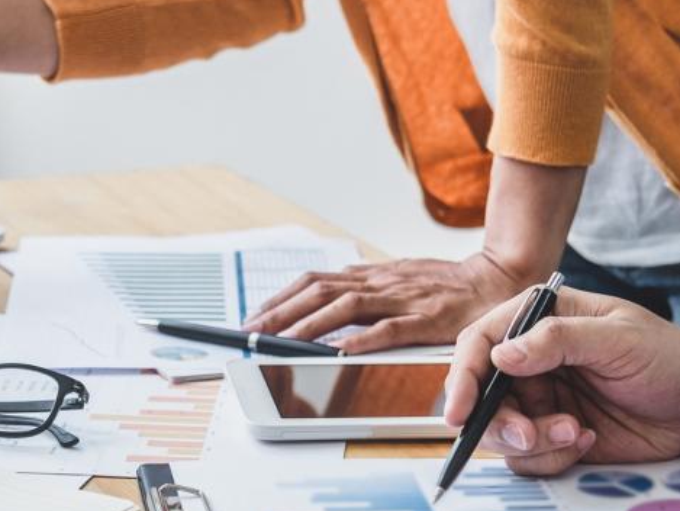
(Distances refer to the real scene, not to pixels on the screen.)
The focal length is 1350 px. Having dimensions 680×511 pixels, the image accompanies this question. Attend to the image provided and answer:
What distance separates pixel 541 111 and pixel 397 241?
188cm

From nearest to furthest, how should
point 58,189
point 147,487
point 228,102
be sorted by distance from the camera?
point 147,487, point 58,189, point 228,102

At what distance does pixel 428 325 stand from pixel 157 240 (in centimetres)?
40

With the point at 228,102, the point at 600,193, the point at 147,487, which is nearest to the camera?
the point at 147,487

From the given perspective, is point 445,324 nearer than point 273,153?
Yes

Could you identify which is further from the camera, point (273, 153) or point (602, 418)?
point (273, 153)

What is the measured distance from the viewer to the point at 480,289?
1091 mm

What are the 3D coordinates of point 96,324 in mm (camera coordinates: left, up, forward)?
(197, -56, 1079)

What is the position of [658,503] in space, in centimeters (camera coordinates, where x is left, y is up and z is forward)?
(-18, -14, 79)

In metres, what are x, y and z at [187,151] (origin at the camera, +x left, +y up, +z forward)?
(0.30, 0.21, 2.67)

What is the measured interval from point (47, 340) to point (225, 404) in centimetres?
20

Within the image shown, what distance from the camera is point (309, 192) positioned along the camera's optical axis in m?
2.80

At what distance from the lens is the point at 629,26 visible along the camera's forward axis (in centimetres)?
115

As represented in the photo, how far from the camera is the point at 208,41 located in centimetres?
142

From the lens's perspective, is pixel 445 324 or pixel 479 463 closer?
pixel 479 463

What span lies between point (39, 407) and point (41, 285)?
0.34m

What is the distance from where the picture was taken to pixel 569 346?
0.81 m

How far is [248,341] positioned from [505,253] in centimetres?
22

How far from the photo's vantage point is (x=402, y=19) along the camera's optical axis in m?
1.39

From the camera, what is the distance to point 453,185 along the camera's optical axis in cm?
144

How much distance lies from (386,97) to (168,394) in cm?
55

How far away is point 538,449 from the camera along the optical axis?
0.81 metres

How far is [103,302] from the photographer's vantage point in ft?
3.75
